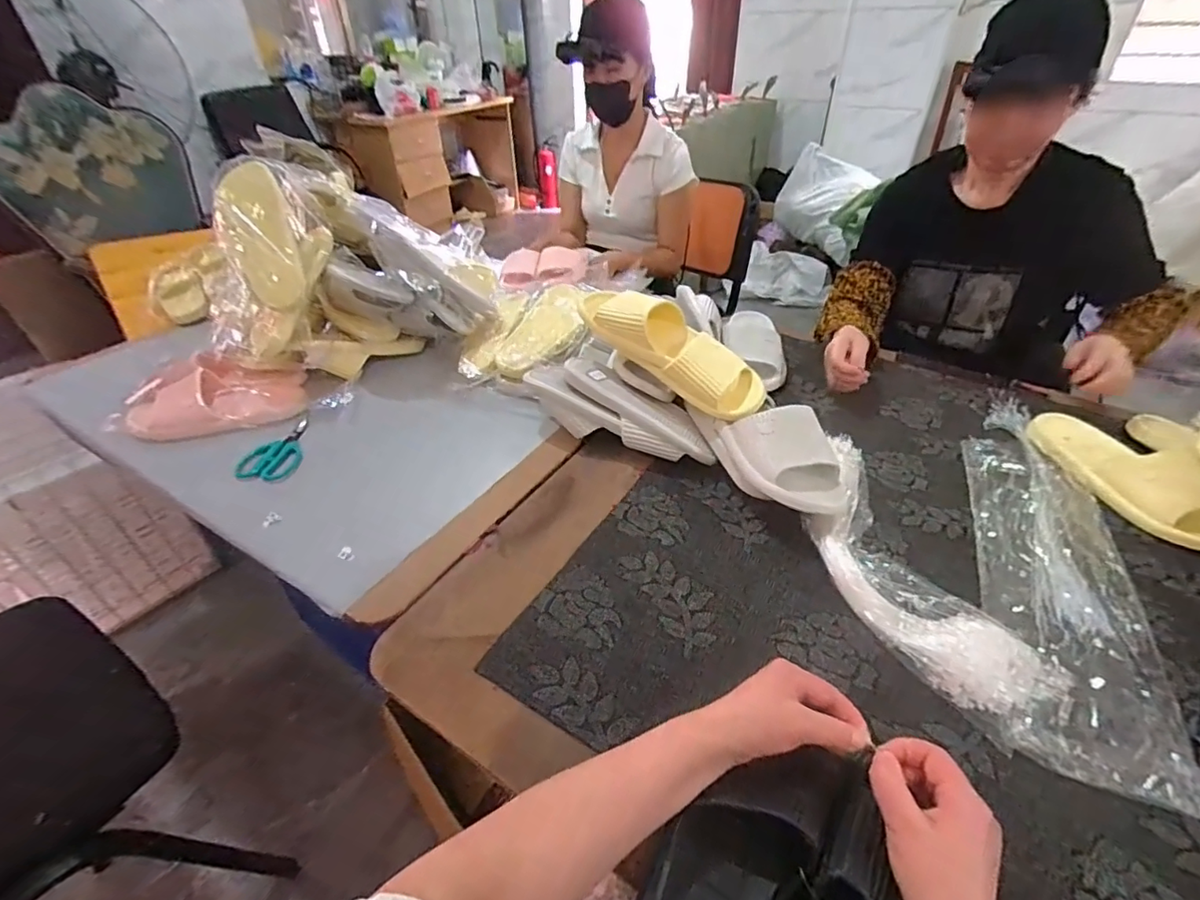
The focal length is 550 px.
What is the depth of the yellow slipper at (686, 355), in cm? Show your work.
Edge pixels: (593, 293), (759, 410)
Actual size across the line of sight ≈ 29.4 cm
Size in the image = √((759 − 593)² + (410 − 293)²) = 203 px
Depth = focal length × actual size ÷ size in the image = 550 × 29.4 ÷ 203 = 79.7 cm
